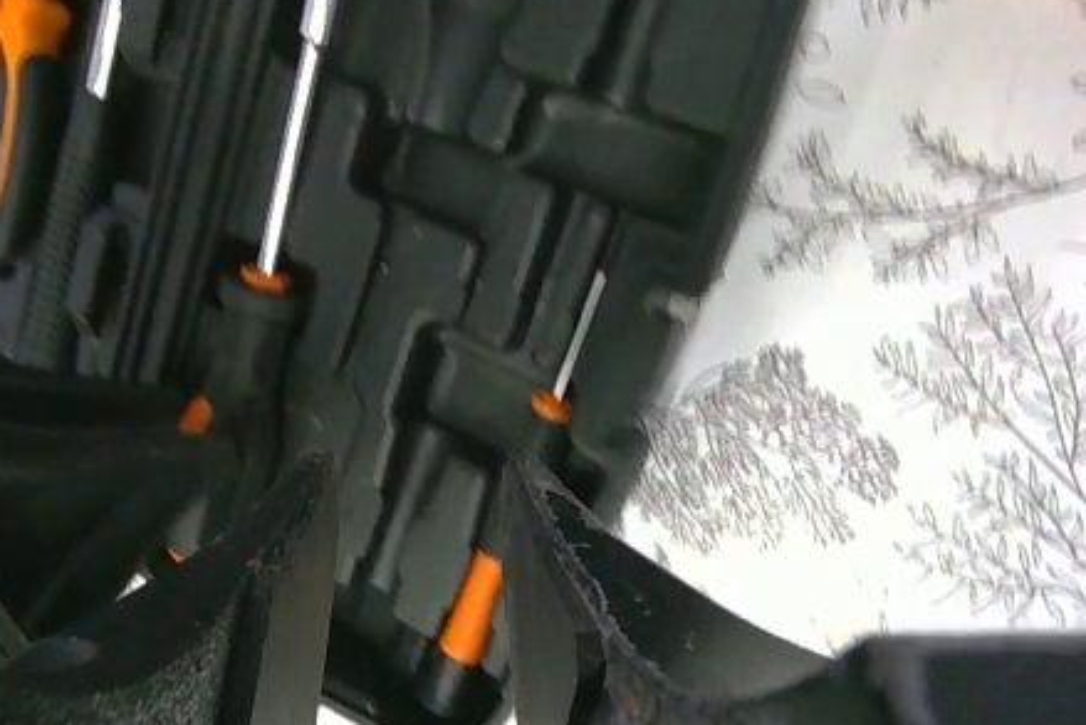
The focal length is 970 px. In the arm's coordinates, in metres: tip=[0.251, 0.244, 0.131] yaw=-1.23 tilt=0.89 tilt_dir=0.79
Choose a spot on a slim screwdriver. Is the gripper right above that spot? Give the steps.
Slim screwdriver: at (458, 649)
Spot straight below the gripper: (609, 394)
Error right in the picture ≈ -0.042 m
Error up in the picture ≈ -0.073 m
Picture right, in the arm's axes = (cos(yaw), sin(yaw)) = (cos(-1.23), sin(-1.23)) = (0.334, -0.942)
Picture up, in the arm's axes = (-sin(yaw), cos(yaw)) = (0.942, 0.334)
Move = error right * picture right + error up * picture up = -0.042 * (0.334, -0.942) + (-0.073) * (0.942, 0.334) = (-0.083, 0.015) m
Goal = tip + move = (0.251, 0.244) + (-0.083, 0.015) = (0.168, 0.259) m
Length of the move = sqrt((-0.083)^2 + 0.015^2) = 0.084 m
Lined up (within 0.02 m)? 0.084 >= 0.02, so no
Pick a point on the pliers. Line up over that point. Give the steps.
Pliers: at (13, 21)
Spot straight below the gripper: (609, 394)
Error right in the picture ≈ -0.200 m
Error up in the picture ≈ 0.110 m
Picture right, in the arm's axes = (cos(yaw), sin(yaw)) = (cos(-1.23), sin(-1.23)) = (0.334, -0.942)
Picture up, in the arm's axes = (-sin(yaw), cos(yaw)) = (0.942, 0.334)
Move = error right * picture right + error up * picture up = -0.200 * (0.334, -0.942) + 0.110 * (0.942, 0.334) = (0.037, 0.225) m
Goal = tip + move = (0.251, 0.244) + (0.037, 0.225) = (0.288, 0.469) m
Length of the move = sqrt(0.037^2 + 0.225^2) = 0.228 m
Lined up already (within 0.02 m)? 0.228 >= 0.02, so no
